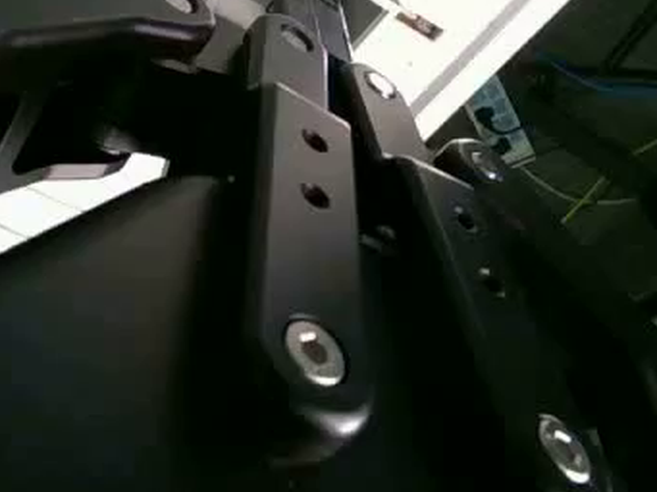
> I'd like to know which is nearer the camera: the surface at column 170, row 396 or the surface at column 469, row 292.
The surface at column 170, row 396.
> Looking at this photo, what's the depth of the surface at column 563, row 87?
139.7 cm.
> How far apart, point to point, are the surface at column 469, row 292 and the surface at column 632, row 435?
3.1 cm.
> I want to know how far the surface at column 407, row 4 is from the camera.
35.6 cm.
